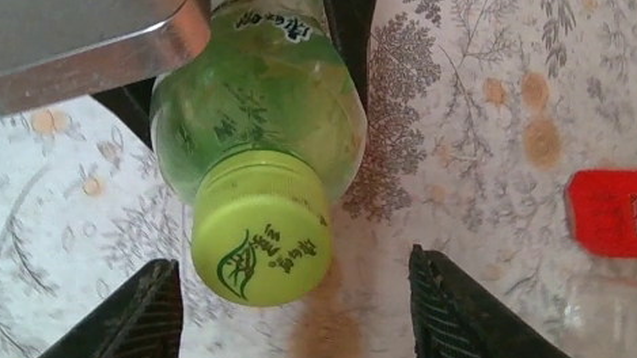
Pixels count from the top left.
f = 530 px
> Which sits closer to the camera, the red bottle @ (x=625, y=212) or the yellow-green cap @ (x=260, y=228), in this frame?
The yellow-green cap is the nearer one.
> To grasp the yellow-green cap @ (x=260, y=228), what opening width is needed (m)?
About 0.027 metres.
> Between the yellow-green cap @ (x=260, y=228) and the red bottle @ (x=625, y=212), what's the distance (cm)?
Best guess: 34.0 centimetres.
